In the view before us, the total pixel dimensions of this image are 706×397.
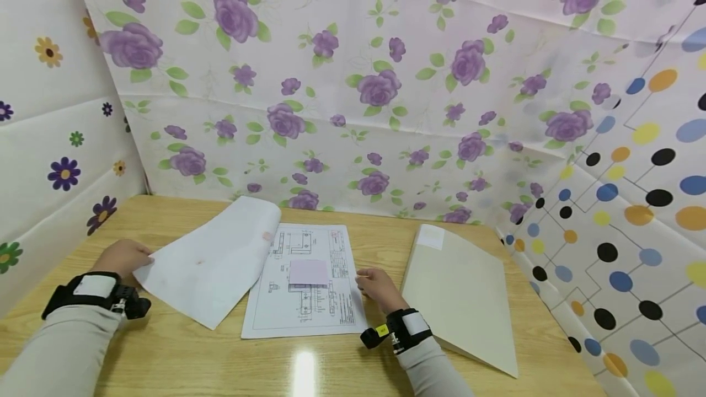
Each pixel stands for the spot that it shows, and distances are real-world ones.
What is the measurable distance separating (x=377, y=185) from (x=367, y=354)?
42.6cm

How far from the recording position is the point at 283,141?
2.039 feet

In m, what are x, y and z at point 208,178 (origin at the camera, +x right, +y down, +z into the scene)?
(-0.361, -0.057, 0.668)

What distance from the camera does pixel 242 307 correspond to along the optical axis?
48.7 cm

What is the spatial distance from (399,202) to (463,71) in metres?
0.377

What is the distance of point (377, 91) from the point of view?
0.556 m

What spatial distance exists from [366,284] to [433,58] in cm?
49.8

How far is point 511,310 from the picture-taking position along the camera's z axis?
0.597m

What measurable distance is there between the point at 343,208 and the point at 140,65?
542 mm

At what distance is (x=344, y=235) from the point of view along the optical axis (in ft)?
2.255

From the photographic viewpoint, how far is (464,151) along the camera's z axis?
683mm

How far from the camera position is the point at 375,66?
1.729 ft

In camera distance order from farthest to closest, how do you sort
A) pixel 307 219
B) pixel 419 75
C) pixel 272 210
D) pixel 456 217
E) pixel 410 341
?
pixel 456 217, pixel 307 219, pixel 272 210, pixel 419 75, pixel 410 341

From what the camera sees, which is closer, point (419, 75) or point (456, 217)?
point (419, 75)

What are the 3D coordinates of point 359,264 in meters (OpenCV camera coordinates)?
(0.010, 0.165, 0.619)

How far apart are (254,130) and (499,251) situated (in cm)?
73.3

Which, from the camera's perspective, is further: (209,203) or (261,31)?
(209,203)

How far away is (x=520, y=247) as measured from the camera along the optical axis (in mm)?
726

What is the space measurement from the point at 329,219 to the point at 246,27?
1.621ft

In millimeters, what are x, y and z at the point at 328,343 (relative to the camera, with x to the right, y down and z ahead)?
(-45, 277, 469)

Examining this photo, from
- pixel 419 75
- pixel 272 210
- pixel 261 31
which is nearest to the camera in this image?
pixel 261 31

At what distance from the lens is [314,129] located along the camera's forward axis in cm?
60.8

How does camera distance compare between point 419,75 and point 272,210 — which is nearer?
point 419,75
